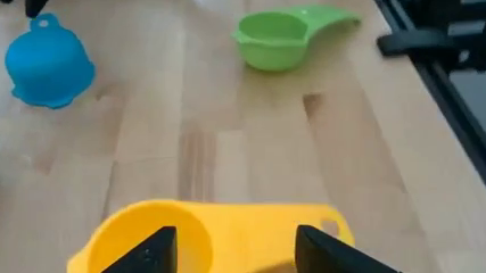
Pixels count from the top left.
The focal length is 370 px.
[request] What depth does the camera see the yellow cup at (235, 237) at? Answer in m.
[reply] approximately 0.174 m
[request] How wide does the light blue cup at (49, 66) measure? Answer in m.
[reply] approximately 0.073 m
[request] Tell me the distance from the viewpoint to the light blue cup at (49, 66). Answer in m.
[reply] approximately 0.293 m
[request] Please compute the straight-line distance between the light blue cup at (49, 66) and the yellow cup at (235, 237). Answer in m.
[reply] approximately 0.217 m
